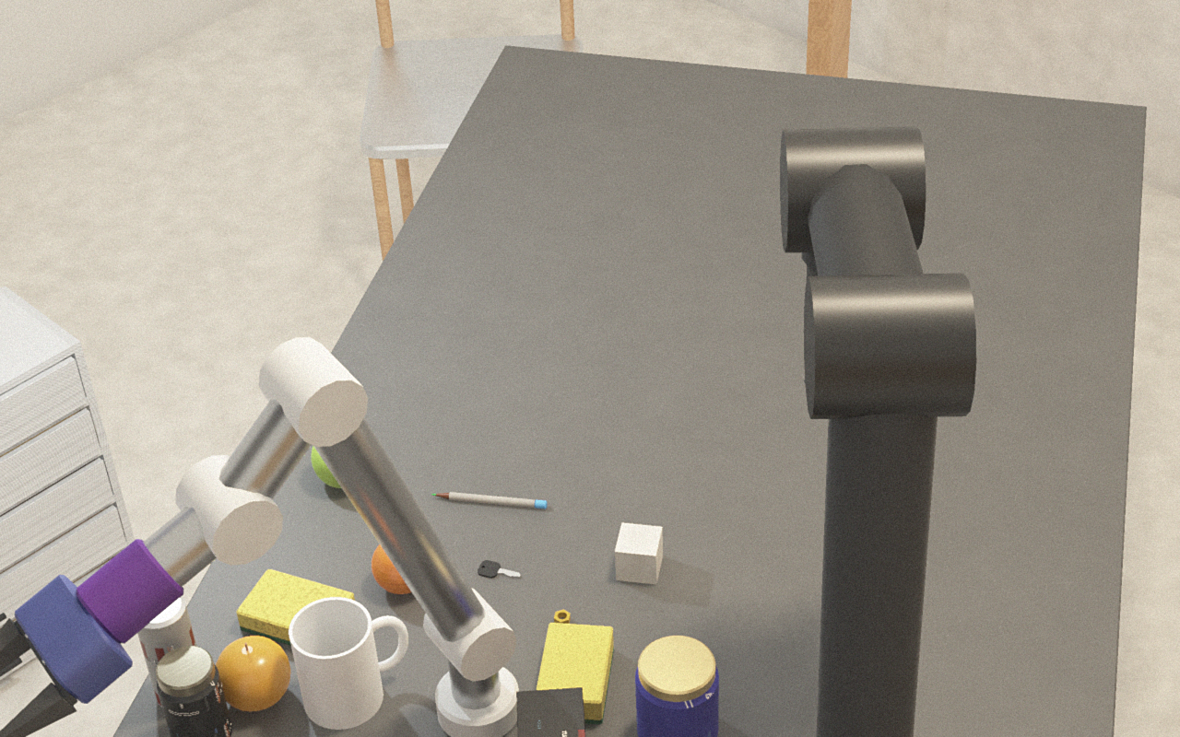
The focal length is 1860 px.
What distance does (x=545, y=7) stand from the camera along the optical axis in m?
4.949

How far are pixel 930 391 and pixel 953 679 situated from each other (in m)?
0.642

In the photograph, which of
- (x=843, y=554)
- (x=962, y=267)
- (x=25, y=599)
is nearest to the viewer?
(x=843, y=554)

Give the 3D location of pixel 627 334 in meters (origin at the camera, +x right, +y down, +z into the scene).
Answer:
(0.048, -0.043, 2.378)

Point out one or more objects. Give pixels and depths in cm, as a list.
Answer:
- sponge [579, 664]: 190.7 cm
- jar [192, 694]: 181.6 cm

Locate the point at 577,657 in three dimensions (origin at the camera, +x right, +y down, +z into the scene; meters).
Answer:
(-0.013, 0.297, 1.915)

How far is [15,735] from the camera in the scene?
58.54 inches

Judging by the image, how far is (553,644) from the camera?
6.331 feet

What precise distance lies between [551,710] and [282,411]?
460 mm

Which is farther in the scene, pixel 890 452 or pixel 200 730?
pixel 200 730

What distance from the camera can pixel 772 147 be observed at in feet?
8.854

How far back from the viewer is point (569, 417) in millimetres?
2258

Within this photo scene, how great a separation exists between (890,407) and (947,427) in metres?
0.860

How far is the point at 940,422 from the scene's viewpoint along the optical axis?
2225 millimetres

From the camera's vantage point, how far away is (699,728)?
1820mm

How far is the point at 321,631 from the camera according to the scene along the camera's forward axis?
1.915m

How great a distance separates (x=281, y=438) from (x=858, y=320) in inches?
19.16

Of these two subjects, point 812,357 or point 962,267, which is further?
point 962,267
